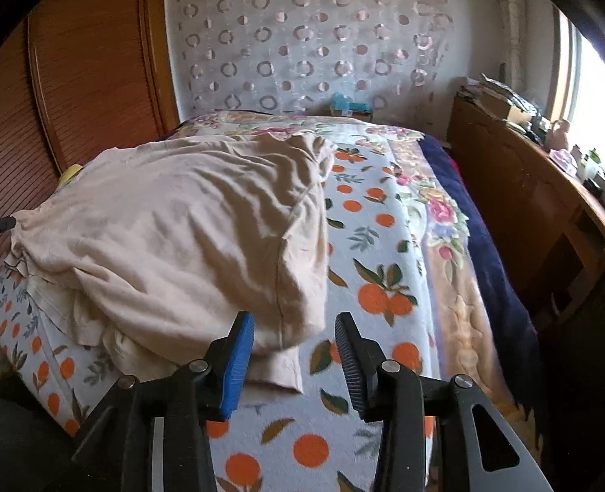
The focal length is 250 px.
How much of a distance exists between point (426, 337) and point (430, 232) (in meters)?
0.587

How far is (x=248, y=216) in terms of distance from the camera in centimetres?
23.0

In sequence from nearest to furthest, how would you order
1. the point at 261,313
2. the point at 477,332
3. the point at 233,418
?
1. the point at 233,418
2. the point at 261,313
3. the point at 477,332

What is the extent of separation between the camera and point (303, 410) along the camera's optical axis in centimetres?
12.8

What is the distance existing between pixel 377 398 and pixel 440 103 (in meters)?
2.313

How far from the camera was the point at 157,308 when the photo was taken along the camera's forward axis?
5.82 inches

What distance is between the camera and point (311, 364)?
0.495ft

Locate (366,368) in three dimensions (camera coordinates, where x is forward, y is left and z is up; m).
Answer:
(0.075, -0.022, -0.041)

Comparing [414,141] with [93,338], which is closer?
[93,338]

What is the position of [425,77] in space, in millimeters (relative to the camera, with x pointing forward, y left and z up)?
(1508, -1006, 1366)

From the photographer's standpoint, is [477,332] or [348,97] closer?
[477,332]

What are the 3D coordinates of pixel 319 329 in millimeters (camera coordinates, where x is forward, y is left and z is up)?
(157, -12, -54)

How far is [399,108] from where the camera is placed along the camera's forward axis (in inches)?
68.77

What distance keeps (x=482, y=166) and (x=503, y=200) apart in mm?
327

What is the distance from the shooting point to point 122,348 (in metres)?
0.131

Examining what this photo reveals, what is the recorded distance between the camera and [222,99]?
183.3 cm

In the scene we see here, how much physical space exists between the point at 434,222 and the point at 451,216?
0.102 meters

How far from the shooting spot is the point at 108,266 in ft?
0.571

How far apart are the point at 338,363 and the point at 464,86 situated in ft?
7.250

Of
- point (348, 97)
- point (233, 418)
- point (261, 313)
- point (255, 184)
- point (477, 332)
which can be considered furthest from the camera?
point (348, 97)

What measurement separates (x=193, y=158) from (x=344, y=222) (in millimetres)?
245

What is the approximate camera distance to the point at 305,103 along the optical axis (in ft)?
6.044

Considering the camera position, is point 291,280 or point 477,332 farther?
point 477,332
